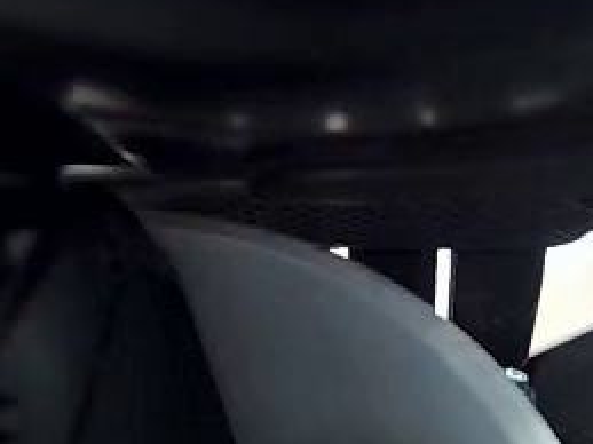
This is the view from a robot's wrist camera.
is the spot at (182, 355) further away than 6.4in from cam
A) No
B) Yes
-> A
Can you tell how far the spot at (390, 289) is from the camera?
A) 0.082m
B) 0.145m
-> A
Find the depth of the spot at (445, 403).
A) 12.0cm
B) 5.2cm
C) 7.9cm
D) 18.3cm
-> C
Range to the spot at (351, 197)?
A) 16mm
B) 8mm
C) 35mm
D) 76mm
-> D
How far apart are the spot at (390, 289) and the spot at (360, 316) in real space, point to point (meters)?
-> 0.005m
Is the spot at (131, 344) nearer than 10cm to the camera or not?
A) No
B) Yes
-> B
